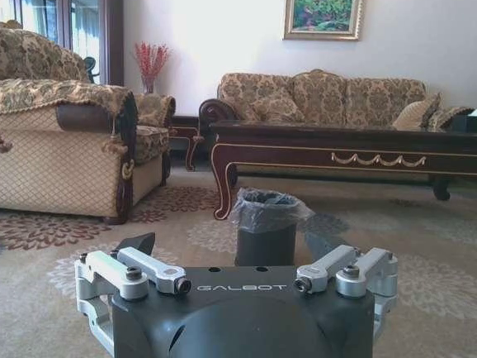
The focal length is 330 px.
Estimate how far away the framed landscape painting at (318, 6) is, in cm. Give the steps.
Actual span: about 77.7 cm
Opposite edges: (285, 6), (362, 8)
Span in pixels = sqrt((362 - 285)^2 + (8 - 6)^2) = 77 px
Depth = focal length * actual span / span in pixels = 330 * 77.7 / 77 = 333.0 cm
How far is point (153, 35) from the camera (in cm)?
355.7
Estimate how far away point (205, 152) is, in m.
3.325
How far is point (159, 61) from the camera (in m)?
3.505
